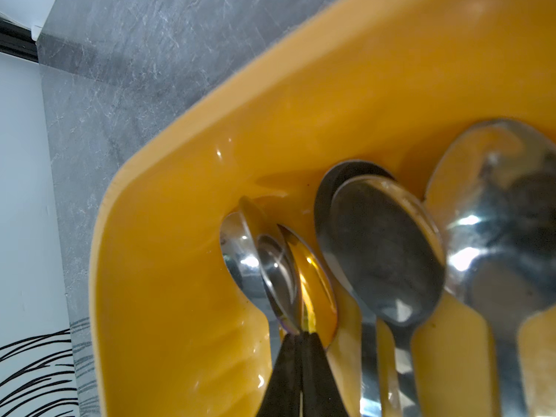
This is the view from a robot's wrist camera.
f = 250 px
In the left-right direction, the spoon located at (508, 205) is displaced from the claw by 5.2 cm right.
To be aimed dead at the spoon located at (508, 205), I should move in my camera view up.
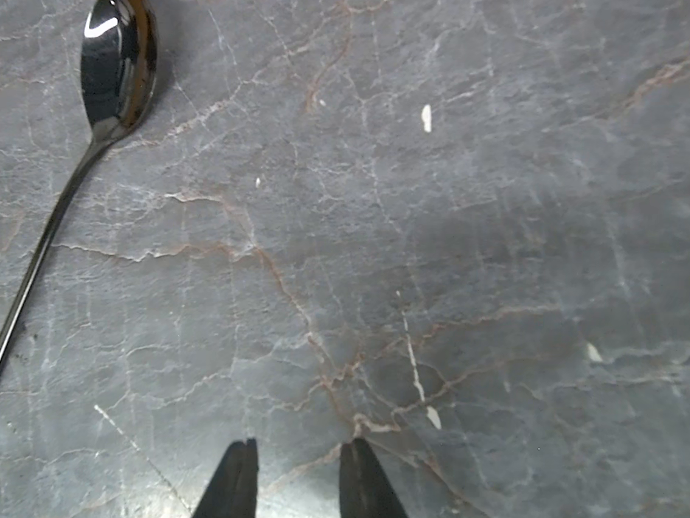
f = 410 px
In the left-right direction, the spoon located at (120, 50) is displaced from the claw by 6.7 cm left.
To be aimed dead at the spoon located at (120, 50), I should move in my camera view up.
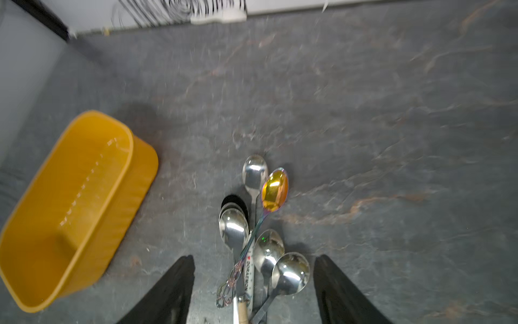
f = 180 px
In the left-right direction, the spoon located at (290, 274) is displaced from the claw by 3.9 cm right.
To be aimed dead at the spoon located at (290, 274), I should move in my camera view down.
